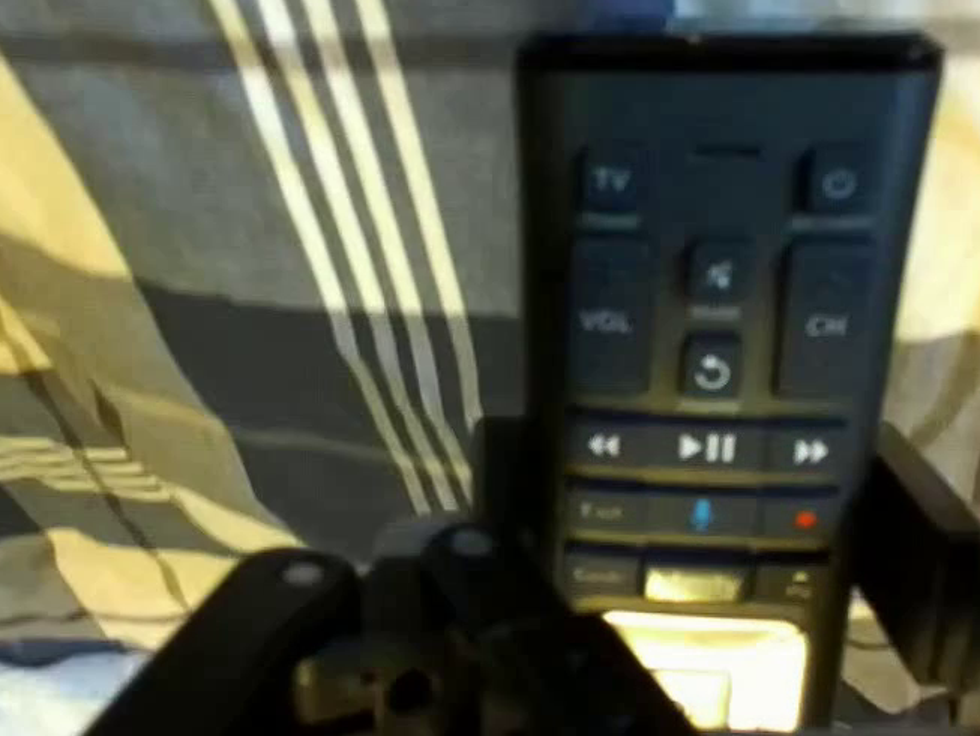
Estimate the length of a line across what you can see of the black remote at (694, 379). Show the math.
Physical size ~ 4.5 cm
Endpoints: (530, 378), (884, 381)
Size in pixels = sqrt((884 - 530)**2 + (381 - 378)**2) = 354 px
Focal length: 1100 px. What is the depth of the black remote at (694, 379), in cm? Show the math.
Distance = focal length * physical size / size in pixels = 1100 * 4.5 / 354 = 14.0 cm
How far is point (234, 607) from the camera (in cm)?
11.1
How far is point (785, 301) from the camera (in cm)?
13.5
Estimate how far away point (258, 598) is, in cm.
11.1
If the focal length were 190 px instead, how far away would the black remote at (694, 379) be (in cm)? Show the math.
Distance = focal length * physical size / size in pixels = 190 * 4.5 / 354 = 2.4 cm
